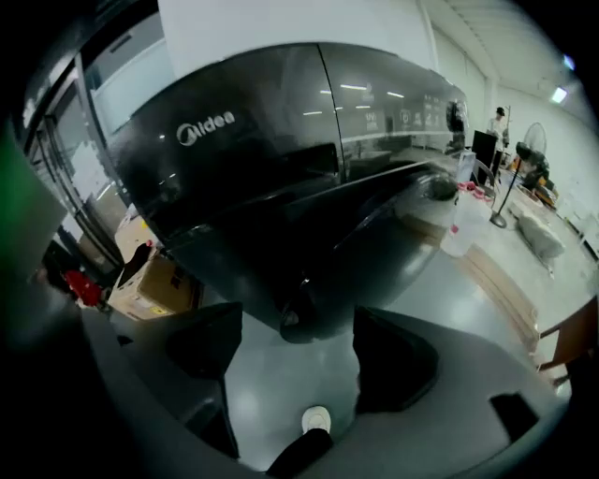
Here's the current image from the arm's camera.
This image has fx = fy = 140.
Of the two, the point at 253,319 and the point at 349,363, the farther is the point at 253,319.
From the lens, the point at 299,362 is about 56 centimetres away.
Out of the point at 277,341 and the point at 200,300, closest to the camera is the point at 277,341.
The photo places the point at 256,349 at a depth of 63 centimetres.
